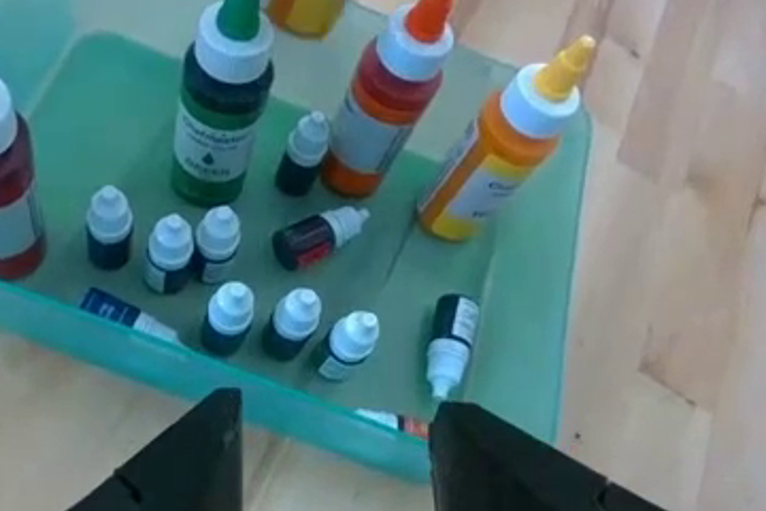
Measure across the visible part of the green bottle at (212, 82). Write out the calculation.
Actual span ≈ 3.3 cm
Endpoints: (182, 78), (268, 91)
Span in the image = √((268 - 182)² + (91 - 78)²) = 87 px
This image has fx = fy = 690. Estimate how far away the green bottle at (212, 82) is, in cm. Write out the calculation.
Distance = focal length × actual span / span in the image = 690 × 3.3 / 87 = 26.2 cm
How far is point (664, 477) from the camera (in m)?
0.317
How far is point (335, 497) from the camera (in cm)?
28.1
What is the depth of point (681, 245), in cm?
37.9
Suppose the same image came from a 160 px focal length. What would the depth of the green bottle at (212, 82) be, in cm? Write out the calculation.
Distance = focal length × actual span / span in the image = 160 × 3.3 / 87 = 6.1 cm
